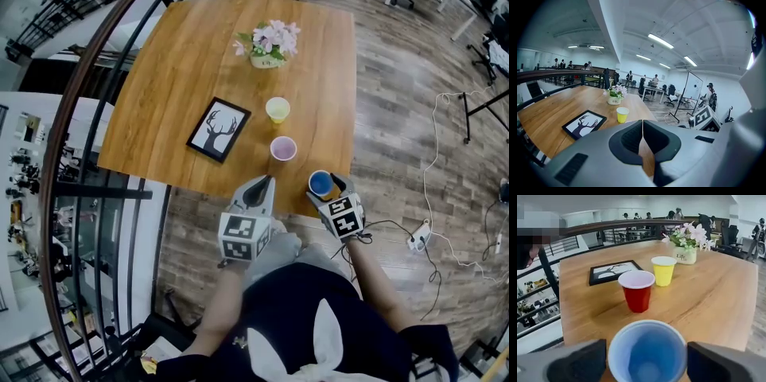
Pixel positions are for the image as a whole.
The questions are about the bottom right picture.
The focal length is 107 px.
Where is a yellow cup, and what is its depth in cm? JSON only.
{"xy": [663, 270], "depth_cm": 29.3}
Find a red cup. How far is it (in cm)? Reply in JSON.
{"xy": [637, 290], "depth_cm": 19.2}
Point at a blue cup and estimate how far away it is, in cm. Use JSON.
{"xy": [647, 357], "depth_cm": 10.5}
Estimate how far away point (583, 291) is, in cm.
31.7
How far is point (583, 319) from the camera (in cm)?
22.0
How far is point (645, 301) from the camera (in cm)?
22.3
